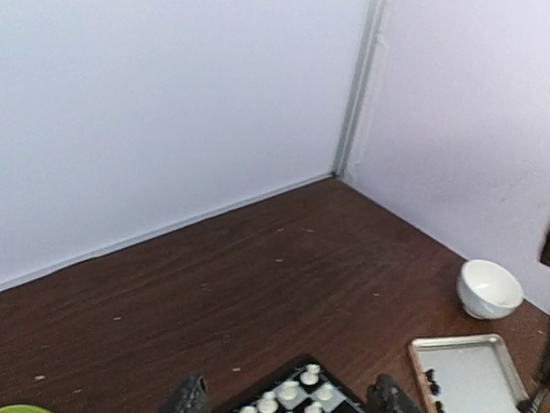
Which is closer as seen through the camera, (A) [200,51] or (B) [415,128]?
(A) [200,51]

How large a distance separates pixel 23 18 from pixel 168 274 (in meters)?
0.42

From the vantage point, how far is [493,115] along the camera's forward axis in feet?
2.02

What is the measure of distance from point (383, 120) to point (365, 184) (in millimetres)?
180

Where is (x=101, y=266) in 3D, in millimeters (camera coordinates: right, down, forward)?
(-275, 96, 529)

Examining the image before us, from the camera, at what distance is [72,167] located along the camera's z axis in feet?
1.58

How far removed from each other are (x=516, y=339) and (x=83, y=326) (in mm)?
676

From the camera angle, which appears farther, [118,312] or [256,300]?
[256,300]

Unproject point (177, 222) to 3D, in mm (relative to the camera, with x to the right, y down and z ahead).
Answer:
(-185, 31, 674)

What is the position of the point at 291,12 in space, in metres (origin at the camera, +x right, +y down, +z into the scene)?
(0.029, -0.358, 0.606)

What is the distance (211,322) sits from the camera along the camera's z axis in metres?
0.48

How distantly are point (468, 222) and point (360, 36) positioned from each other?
1.606 feet

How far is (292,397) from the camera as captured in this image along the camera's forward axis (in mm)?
378

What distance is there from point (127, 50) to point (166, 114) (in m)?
0.13

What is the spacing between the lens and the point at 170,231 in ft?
2.06

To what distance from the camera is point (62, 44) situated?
38.6 centimetres

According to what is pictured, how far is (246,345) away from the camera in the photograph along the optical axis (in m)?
0.46

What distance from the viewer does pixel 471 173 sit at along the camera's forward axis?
689 millimetres

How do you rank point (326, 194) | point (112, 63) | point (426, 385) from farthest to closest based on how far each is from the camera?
point (326, 194) > point (112, 63) > point (426, 385)

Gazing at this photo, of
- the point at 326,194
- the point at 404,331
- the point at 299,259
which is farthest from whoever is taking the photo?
the point at 326,194

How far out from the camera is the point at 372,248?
2.189 feet

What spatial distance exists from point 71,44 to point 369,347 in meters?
0.58
